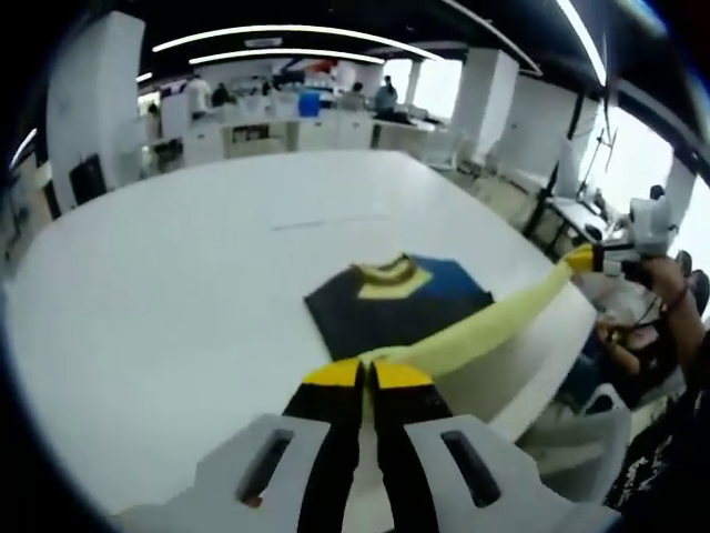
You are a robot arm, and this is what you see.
Question: I need the actual distance from point (288, 272) to point (233, 347), not the on-screen one. Give it in centimeters. No need to be exact. Say it as you would aloud.
Answer: Seventeen centimetres.

Question: How far away does point (288, 272) sit from the point where this was shot, in centimeters? No need to be exact. Say it as you would aloud.
Answer: Forty-one centimetres.

Question: As seen in the photo, which lies farther from the camera: point (436, 233) or point (233, 347)?
Answer: Point (436, 233).

